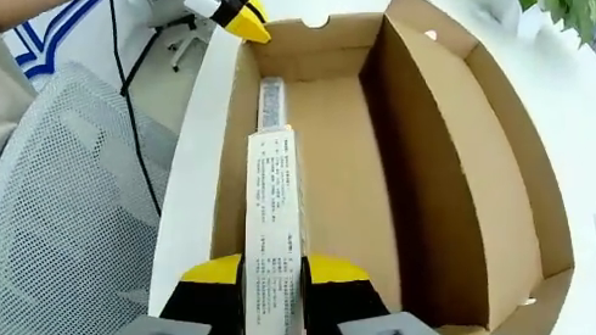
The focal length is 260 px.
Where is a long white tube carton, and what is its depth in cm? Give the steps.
Position in the image: (276, 222)
Edges: (246, 213), (302, 212)
Apparent size = sqrt((302 - 246)^2 + (213 - 212)^2) = 56 px
Real size ≈ 2.7 cm
Distance from the camera = focal length * real size / apparent size = 260 * 2.7 / 56 = 12.5 cm
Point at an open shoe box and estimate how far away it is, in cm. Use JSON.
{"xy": [394, 161], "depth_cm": 22.6}
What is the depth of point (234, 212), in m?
0.16
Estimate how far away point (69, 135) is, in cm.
19.6
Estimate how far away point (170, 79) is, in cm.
166.4
